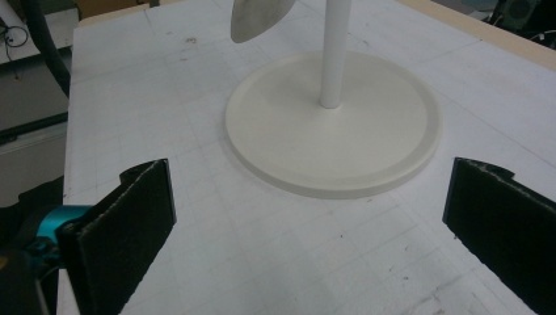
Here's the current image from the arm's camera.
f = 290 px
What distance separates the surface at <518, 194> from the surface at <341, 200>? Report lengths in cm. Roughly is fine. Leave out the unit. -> 16
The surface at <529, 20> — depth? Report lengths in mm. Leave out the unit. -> 1286
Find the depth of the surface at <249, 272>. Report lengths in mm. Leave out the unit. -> 189
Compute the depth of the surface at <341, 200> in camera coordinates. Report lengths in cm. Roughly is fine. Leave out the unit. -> 22
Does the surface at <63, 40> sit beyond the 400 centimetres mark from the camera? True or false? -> False.
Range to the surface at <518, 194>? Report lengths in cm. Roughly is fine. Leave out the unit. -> 7
